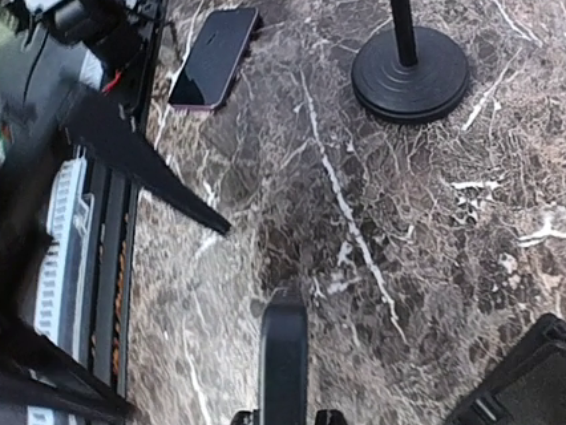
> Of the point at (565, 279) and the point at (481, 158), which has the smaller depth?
The point at (565, 279)
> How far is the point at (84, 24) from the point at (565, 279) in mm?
~515mm
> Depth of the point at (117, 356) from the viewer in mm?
~388mm
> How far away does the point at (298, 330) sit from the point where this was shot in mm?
~73mm
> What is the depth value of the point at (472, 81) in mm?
~385mm
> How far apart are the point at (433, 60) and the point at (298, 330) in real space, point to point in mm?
~374mm
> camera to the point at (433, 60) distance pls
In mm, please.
~385mm
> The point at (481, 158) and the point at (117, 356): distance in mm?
~366mm
